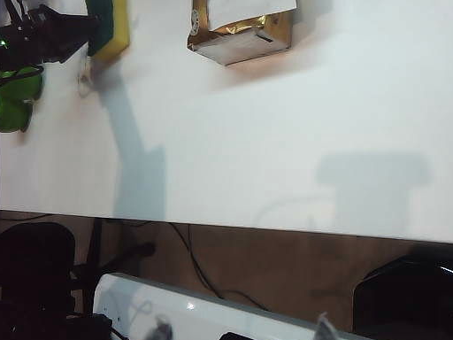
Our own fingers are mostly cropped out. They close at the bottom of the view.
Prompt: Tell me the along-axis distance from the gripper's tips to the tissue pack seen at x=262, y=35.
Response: 31.5 cm ahead.

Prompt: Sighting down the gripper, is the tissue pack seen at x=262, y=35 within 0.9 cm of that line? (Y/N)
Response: N

